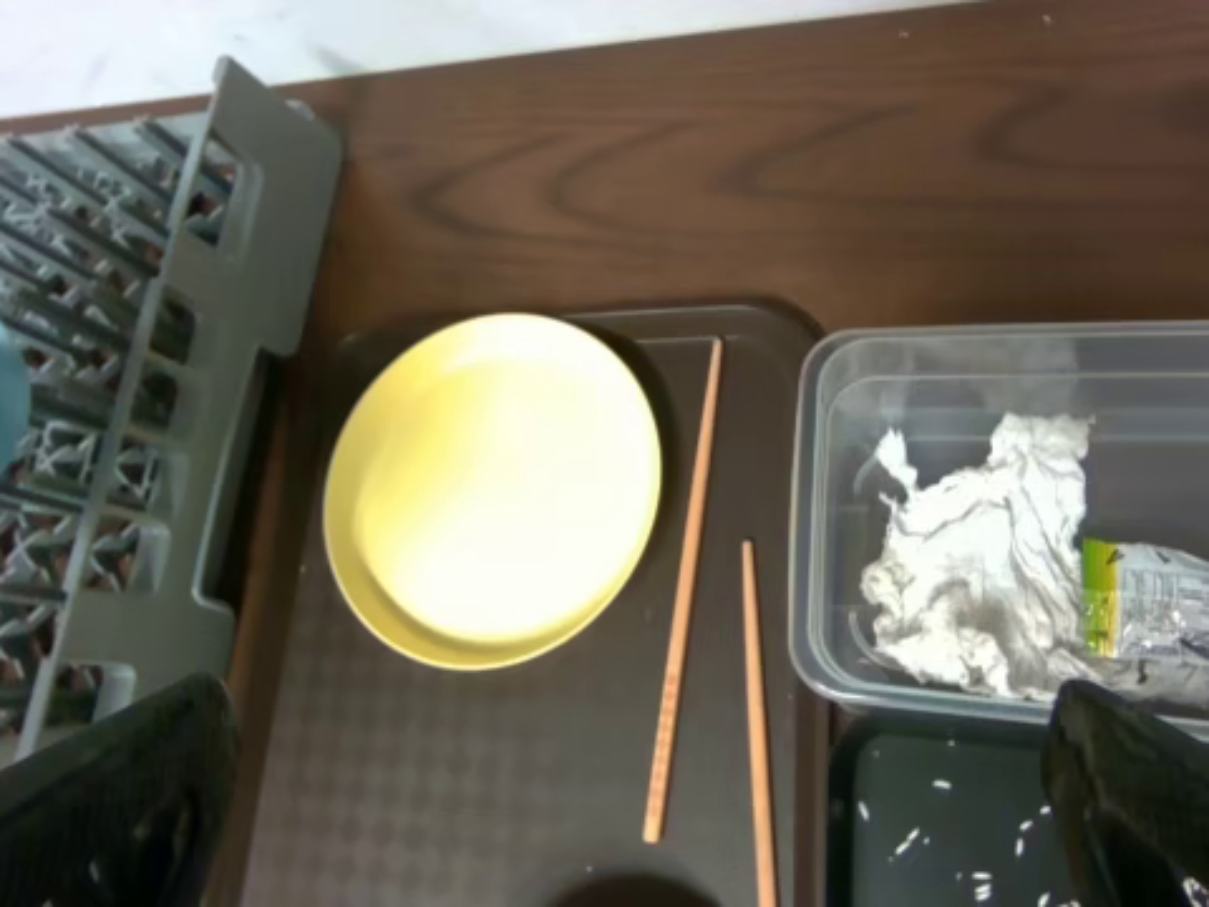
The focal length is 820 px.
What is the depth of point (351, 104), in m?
0.557
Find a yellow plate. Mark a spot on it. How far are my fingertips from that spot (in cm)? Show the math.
Where the fingertips would meet: at (628, 750), depth ≈ 9.5 cm
Yellow plate: at (494, 464), depth ≈ 43.4 cm
Ahead = object depth - fingertip depth = 43.4 - 9.5 = 33.9 cm
Right of the fingertips ≈ -7.1 cm
Down from the fingertips ≈ -2.7 cm
Total distance = √(ahead² + right² + down²) = √(33.9² + (-7.1)² + (-2.7)²) = 34.7 cm
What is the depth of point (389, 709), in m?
0.413
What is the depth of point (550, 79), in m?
0.513
